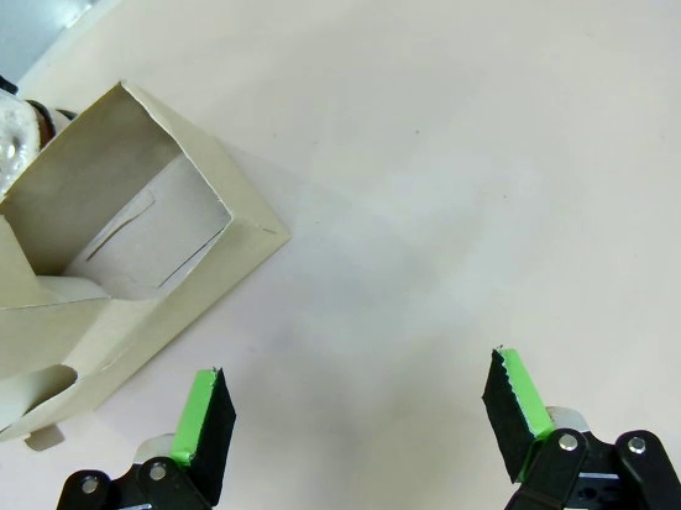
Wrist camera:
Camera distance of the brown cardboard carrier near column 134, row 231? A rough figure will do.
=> 26 centimeters
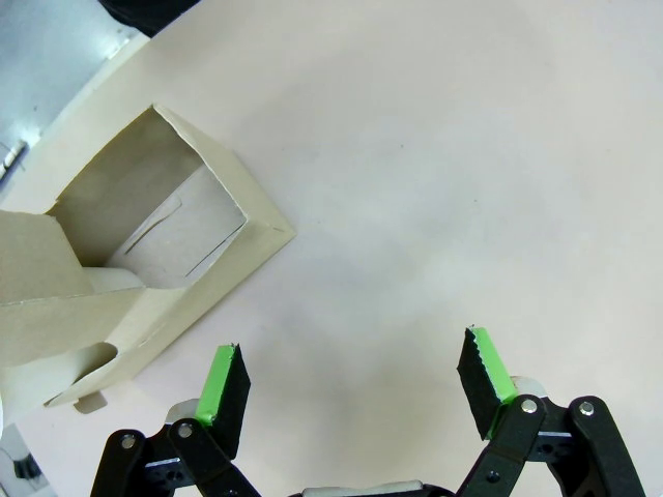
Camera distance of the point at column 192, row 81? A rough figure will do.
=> 26 centimeters
